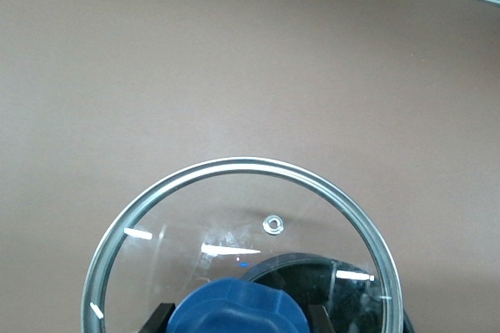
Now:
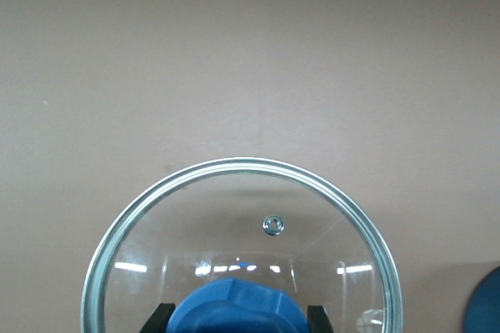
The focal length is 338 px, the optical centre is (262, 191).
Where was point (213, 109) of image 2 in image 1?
[6, 39]
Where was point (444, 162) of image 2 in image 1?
[230, 138]
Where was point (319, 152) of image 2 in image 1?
[105, 103]
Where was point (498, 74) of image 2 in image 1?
[299, 62]
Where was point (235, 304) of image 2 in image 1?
moved
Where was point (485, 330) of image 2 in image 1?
hidden
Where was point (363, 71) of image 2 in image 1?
[166, 33]
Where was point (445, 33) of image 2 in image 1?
[254, 14]
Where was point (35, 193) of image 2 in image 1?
out of view
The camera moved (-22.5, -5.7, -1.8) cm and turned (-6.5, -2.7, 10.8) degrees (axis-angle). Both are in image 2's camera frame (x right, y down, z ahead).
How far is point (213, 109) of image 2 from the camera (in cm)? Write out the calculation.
Match in image 1: (6, 39)
Lens distortion: small
With the camera's turn undone = (6, 39) rotated by (6.5, 2.7, -10.8) degrees = (-9, 49)
Parallax in x = -9 - 213 = -222 px
Pixels from centre = -9 - 262 = -271 px
Depth = (focal length * move right - pixels from centre * move ahead) / parallax = (338 * (-22.5) - (-271) * (-1.8)) / (-222) = (-7605 - 487.8) / (-222) = -8092.8 / (-222) = 36.5 cm
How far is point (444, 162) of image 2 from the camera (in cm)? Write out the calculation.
Match in image 1: (230, 138)
Lens distortion: small
With the camera's turn undone = (230, 138) rotated by (6.5, 2.7, -10.8) degrees = (232, 104)
Parallax in x = 232 - 444 = -212 px
Pixels from centre = 232 - 262 = -30 px
Depth = (focal length * move right - pixels from centre * move ahead) / parallax = (338 * (-22.5) - (-30) * (-1.8)) / (-212) = (-7605 - 54) / (-212) = -7659 / (-212) = 36.1 cm
